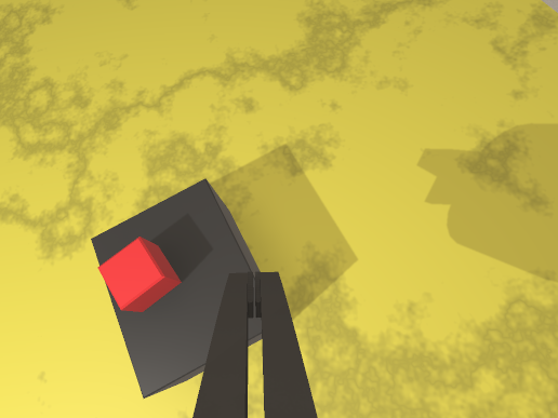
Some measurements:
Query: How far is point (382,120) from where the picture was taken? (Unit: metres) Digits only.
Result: 0.326
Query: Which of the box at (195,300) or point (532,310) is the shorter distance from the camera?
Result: box at (195,300)
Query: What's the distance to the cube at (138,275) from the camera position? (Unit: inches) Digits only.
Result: 7.8
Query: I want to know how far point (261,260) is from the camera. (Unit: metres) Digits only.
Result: 0.299
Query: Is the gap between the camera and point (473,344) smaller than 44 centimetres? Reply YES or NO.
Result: YES
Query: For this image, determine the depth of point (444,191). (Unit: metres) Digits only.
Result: 0.302
